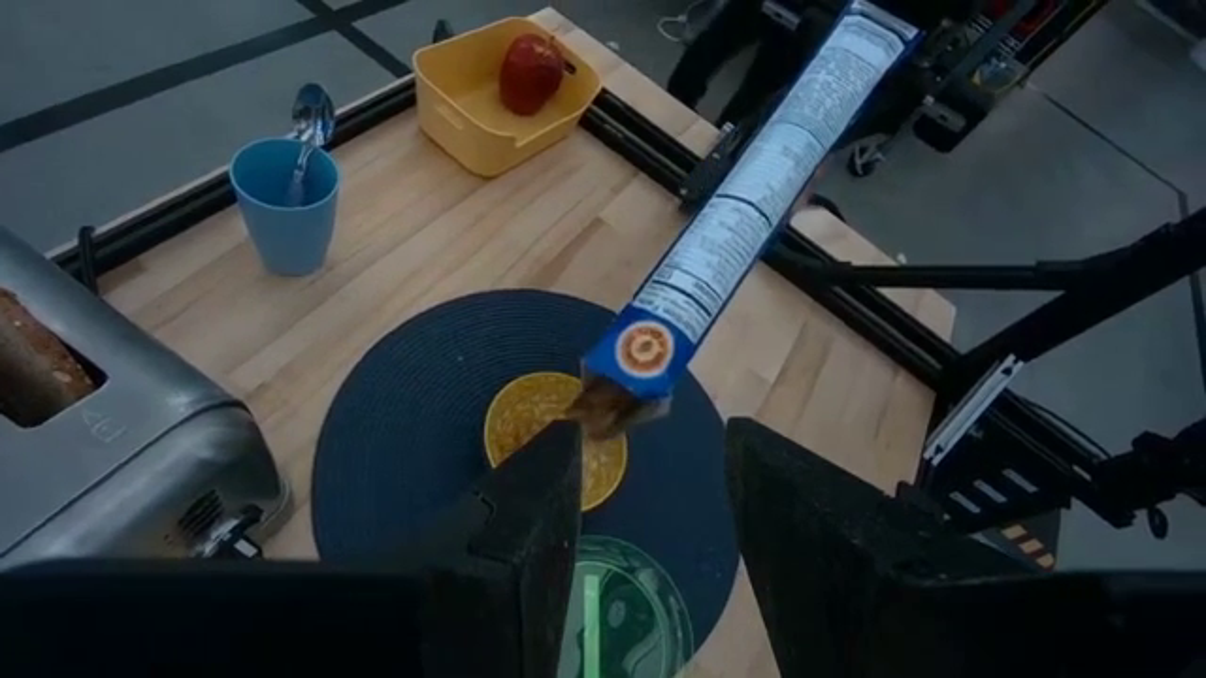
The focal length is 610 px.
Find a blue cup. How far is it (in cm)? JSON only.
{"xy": [291, 228], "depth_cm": 48.2}
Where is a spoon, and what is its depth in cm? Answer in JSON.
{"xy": [311, 132], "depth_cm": 48.7}
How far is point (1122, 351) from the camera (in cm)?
274.4
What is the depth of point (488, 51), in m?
0.732
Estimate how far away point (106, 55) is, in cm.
163.8
